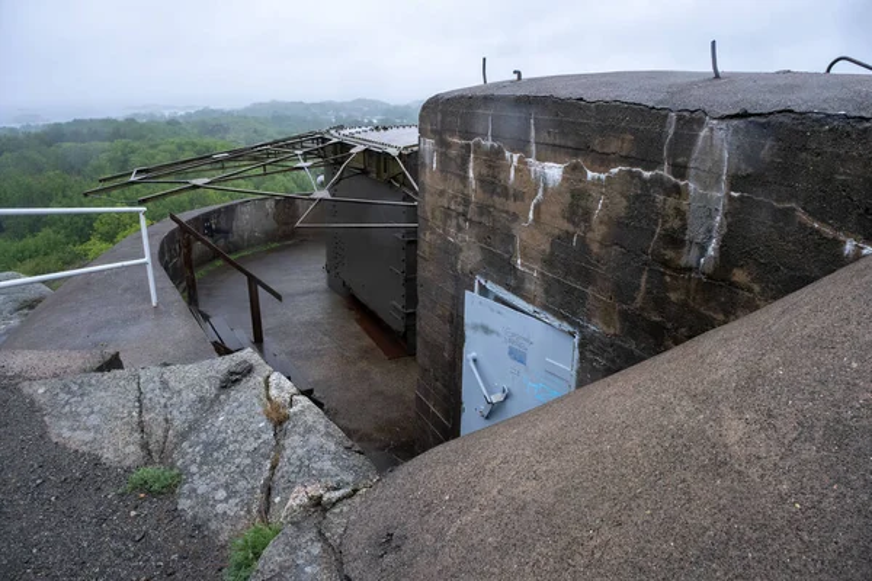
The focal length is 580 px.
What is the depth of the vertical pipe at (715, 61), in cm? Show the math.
Endpoints: (712, 39), (716, 79)
True size: about 19.8 cm
Size in the image = sqrt((716 - 712)^2 + (79 - 39)^2) = 40 px
Distance = focal length * true size / size in the image = 580 * 19.8 / 40 = 287.1 cm
